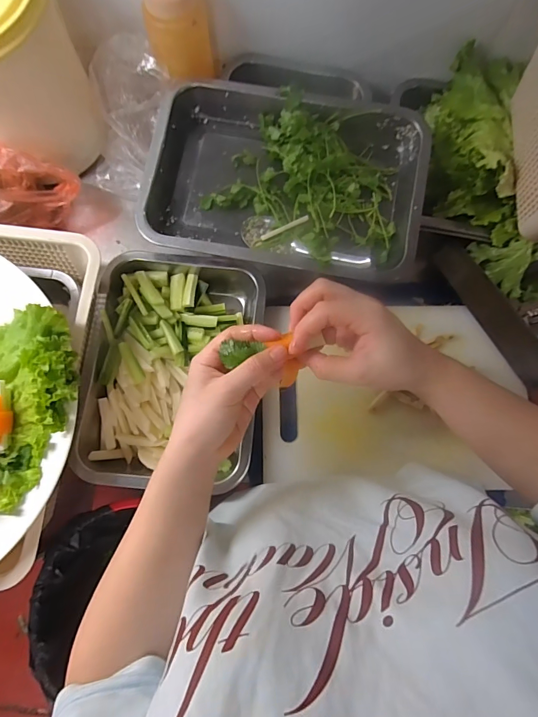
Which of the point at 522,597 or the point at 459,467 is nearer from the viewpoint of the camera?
the point at 522,597

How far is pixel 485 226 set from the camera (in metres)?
0.466

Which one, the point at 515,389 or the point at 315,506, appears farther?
the point at 515,389

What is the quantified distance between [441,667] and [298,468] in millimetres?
274

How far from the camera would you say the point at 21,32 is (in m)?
0.374

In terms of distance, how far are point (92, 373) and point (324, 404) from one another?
0.876ft

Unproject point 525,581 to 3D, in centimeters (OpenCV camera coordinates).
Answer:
(12.3, 10.7, 18.6)

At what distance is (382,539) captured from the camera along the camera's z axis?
26.4 centimetres

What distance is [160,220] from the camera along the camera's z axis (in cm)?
45.7

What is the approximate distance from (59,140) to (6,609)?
140.2cm

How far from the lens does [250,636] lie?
0.193 m

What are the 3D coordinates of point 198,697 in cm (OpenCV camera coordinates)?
(-3.2, 15.3, 17.5)

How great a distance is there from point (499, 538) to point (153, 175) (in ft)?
1.504

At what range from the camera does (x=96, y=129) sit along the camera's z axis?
0.510 metres

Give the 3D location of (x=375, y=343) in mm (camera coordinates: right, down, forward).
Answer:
(80, -12, 292)

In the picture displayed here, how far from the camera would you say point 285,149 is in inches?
18.11

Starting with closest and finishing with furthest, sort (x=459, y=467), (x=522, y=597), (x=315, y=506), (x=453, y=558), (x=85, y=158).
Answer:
(x=522, y=597) < (x=453, y=558) < (x=315, y=506) < (x=459, y=467) < (x=85, y=158)

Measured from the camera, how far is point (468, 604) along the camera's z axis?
186mm

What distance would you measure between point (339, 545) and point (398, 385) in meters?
0.125

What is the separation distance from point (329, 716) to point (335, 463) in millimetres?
282

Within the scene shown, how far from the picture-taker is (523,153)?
43.2 cm

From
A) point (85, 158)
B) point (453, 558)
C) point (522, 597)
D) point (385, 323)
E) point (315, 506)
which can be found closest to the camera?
point (522, 597)
